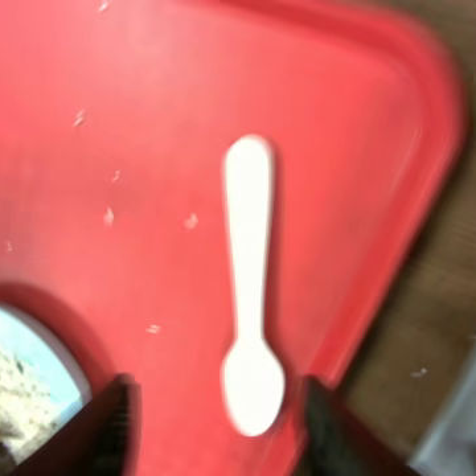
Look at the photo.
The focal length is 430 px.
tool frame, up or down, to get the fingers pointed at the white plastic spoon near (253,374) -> down
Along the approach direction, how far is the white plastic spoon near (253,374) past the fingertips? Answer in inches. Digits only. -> 4.5
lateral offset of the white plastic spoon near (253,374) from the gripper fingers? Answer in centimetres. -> right 2.1
